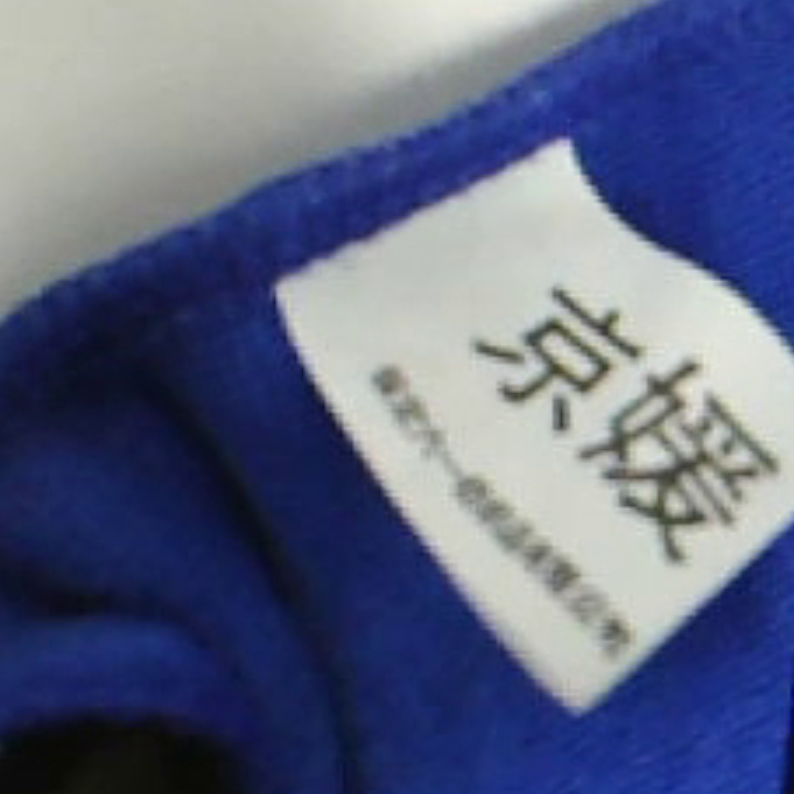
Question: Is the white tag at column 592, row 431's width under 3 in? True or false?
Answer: True.

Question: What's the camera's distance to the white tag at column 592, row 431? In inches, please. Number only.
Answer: 4.5

